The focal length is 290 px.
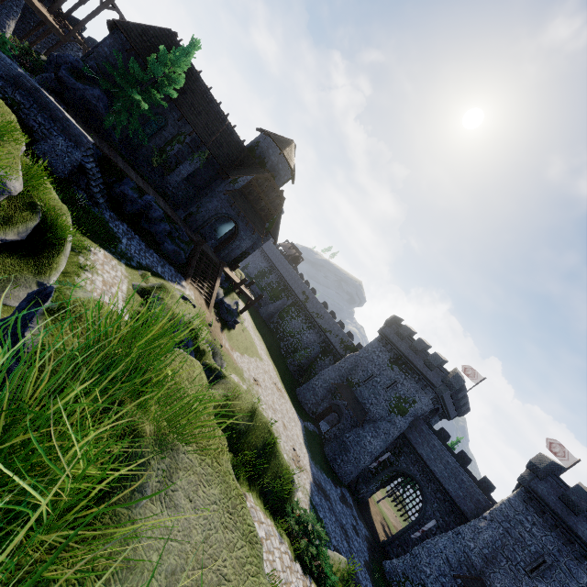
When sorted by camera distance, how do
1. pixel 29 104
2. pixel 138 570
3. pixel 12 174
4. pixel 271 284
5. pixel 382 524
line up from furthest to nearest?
pixel 271 284
pixel 382 524
pixel 29 104
pixel 12 174
pixel 138 570

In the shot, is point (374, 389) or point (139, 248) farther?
point (374, 389)

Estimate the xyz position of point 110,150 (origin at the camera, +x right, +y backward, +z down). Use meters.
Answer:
(-13.00, -20.86, -10.14)

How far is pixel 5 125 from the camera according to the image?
6.43 meters

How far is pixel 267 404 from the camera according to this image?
26.6 metres

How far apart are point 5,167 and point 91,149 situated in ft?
48.9

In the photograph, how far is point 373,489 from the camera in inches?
1388

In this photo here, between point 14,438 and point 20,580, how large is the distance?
0.58 metres

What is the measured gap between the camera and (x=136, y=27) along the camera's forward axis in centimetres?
2102

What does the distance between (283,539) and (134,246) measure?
57.6ft

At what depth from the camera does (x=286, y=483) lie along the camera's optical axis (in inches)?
508

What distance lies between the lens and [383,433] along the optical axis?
32281 mm

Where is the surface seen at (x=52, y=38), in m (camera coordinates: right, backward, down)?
(-27.22, -33.19, -28.88)

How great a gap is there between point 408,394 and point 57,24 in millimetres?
56864

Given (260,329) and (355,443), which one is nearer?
(355,443)

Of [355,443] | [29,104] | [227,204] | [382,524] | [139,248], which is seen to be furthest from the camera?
[382,524]

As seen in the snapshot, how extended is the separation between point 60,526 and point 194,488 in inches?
44.1

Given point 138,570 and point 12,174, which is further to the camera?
point 12,174

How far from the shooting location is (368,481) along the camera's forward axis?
33.3m

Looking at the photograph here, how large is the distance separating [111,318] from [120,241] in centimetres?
1746

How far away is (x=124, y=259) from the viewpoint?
16.4m

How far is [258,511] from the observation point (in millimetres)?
10242

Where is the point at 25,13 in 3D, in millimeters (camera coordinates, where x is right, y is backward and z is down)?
(-27179, -29734, -28387)
